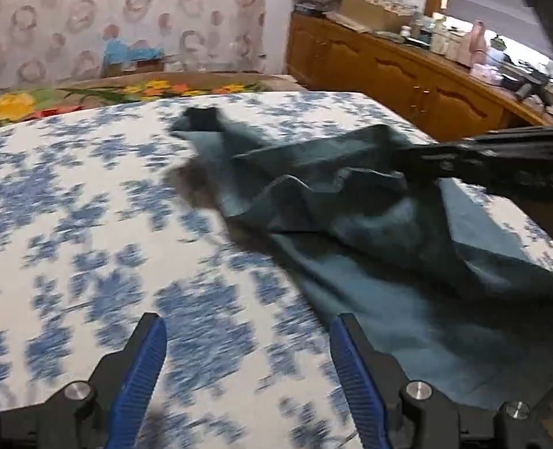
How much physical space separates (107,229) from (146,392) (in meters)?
0.143

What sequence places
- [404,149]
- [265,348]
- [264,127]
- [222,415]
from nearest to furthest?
1. [222,415]
2. [265,348]
3. [404,149]
4. [264,127]

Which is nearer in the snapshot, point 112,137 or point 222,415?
point 222,415

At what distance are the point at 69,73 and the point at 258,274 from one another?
78.72 inches

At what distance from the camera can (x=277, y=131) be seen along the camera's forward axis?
1.134 feet

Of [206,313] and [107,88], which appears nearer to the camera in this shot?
[206,313]

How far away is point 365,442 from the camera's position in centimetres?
7.5

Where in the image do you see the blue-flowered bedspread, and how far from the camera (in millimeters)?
(68, 216), 207 millimeters

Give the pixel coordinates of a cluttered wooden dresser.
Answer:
(397, 77)

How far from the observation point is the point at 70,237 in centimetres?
19.4

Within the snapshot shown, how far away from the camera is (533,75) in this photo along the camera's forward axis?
105.3cm

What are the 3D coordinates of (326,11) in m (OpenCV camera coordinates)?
(0.305, -1.214, 1.759)

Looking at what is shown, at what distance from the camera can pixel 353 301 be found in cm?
18.5

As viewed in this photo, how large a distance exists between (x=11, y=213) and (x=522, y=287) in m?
0.348

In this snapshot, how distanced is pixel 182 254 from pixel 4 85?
6.676 ft

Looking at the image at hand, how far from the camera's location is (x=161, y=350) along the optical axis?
4.26 inches

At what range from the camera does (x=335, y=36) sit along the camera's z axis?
68.19 inches

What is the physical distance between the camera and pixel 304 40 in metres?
1.975

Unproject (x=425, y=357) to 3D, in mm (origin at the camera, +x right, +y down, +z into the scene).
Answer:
(77, 67, 162)
